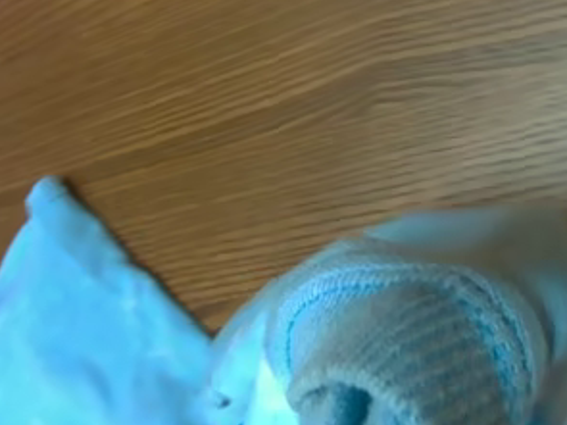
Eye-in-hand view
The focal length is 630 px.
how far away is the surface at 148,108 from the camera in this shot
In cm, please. Close to 37.4 cm.
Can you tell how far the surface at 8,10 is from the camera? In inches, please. Looks like 16.9 in.
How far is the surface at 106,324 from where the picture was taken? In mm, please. It's roughly 388 mm from the lens.
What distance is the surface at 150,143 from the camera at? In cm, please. That's 37.4 cm.
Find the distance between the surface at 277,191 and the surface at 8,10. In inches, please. About 9.1 in apart.
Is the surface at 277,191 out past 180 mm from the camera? Yes
